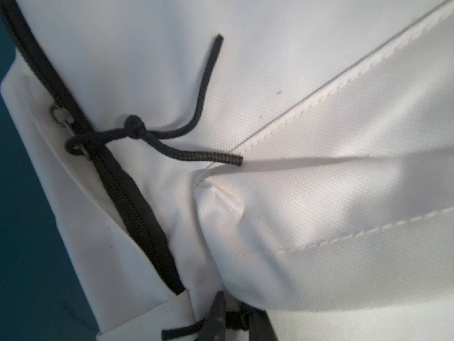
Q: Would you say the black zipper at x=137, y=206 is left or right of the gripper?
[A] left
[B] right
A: A
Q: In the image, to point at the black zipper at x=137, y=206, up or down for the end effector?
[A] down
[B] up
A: B
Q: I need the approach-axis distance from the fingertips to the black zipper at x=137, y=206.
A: 1.6 centimetres.
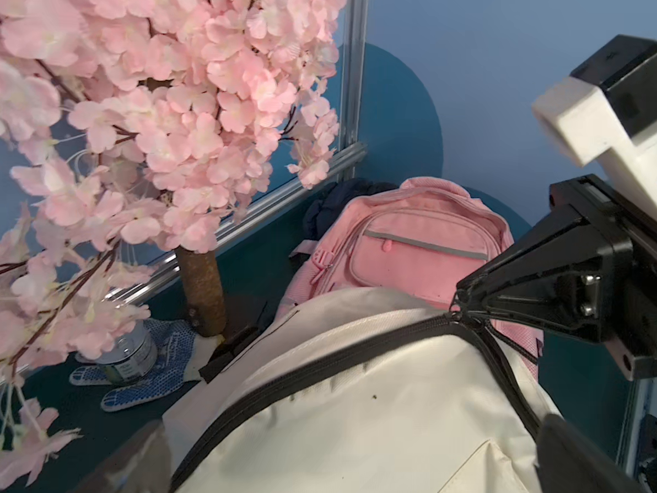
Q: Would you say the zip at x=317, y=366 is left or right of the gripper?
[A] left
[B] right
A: A
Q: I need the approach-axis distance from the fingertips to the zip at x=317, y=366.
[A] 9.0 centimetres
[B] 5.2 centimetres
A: A
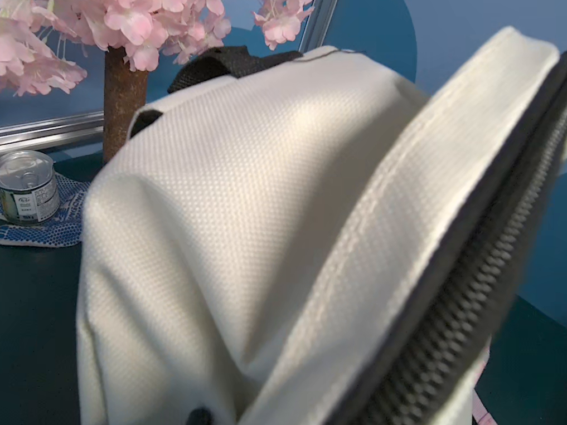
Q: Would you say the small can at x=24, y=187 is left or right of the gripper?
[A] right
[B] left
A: B
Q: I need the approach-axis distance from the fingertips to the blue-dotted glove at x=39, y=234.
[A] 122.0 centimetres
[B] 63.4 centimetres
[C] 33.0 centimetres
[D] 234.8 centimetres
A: C
